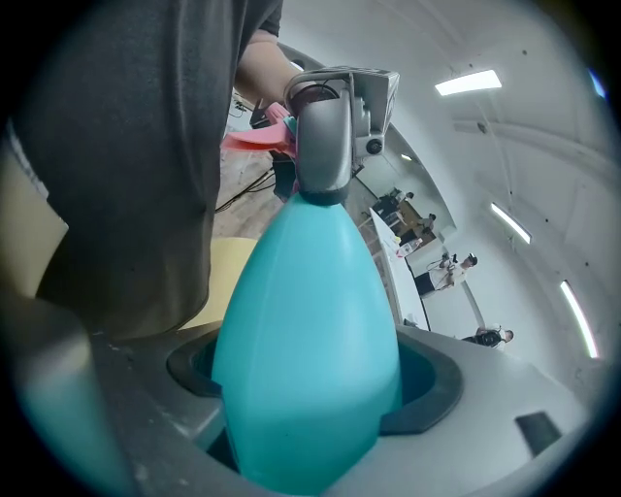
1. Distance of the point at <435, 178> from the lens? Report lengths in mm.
About 3248 millimeters from the camera.
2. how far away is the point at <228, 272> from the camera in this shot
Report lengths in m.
Estimated at 0.431 meters.
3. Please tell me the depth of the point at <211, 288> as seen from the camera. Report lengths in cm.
Depth: 37.1 centimeters.
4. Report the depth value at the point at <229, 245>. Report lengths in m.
Depth: 0.483 meters.
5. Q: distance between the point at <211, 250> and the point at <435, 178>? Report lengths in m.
5.348 meters or so.
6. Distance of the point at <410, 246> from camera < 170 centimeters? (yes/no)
yes
